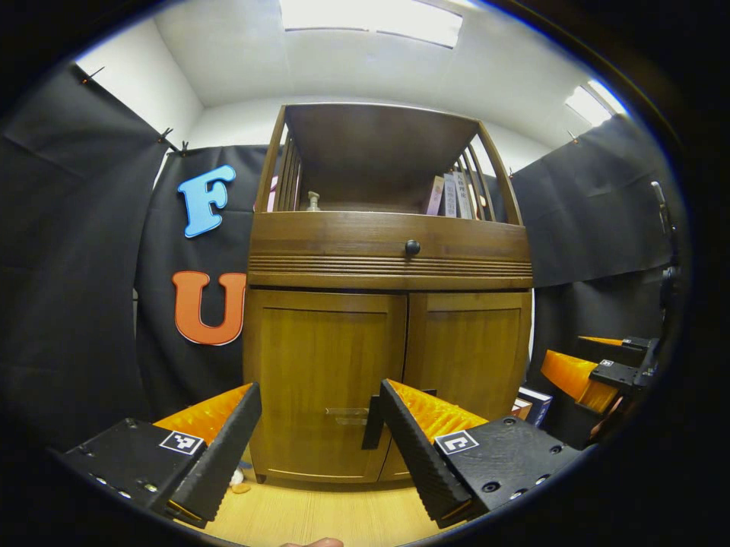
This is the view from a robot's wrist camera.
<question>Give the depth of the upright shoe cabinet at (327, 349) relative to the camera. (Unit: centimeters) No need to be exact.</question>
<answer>Looks like 37 centimeters.</answer>
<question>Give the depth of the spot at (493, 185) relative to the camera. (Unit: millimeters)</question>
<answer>1213 millimeters or so.</answer>
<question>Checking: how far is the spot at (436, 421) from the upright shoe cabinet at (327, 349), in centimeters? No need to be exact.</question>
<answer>30 centimeters</answer>
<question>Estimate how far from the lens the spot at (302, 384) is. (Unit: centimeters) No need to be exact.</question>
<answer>It's roughly 35 centimeters from the lens.</answer>
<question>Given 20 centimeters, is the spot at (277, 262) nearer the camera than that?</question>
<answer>No</answer>
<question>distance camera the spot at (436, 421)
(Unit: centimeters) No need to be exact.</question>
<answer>Looks like 9 centimeters.</answer>
